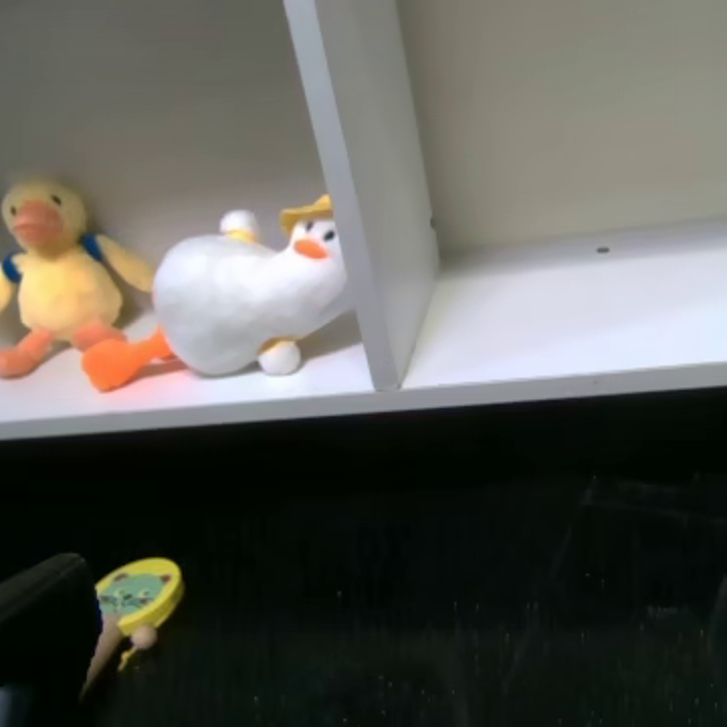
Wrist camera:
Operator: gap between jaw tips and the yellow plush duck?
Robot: 41.8 cm
